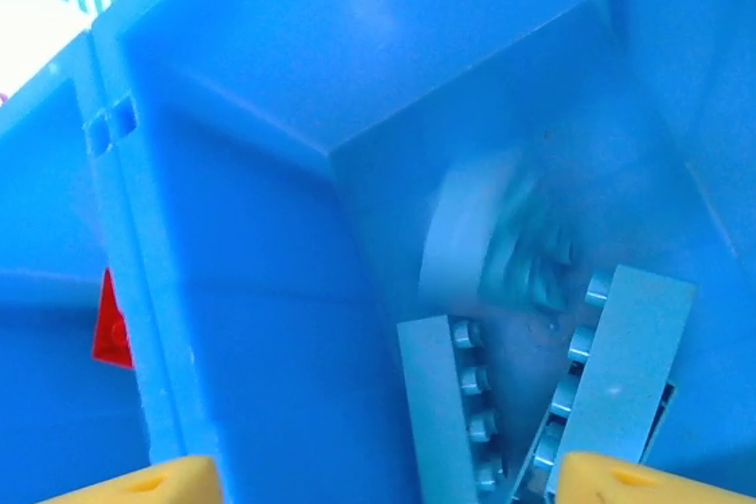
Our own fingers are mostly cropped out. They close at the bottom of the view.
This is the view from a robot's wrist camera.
Gripper needs to face the blue bin at (279, 113). What's the shift across and up/down (cm)? Return JSON. Count right and down as positive.
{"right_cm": -4.0, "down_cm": -4.1}
The blue bin at (279, 113): still ahead of the fingertips after they advance 10 cm in the direction they face? Return JSON.
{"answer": true}
Give the horizontal offset in the image from the fingertips to the blue lego at (455, 428). Report lengths in cm. Return JSON. Count right as positive.
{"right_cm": 2.4}
